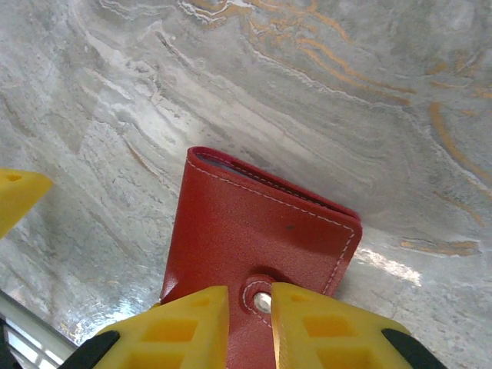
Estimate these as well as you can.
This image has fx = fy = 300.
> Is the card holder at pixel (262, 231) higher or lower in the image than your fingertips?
higher
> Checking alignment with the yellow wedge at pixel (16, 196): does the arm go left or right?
left
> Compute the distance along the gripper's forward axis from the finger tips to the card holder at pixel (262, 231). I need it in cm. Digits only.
2.7
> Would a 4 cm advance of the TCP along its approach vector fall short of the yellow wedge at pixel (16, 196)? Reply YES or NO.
YES
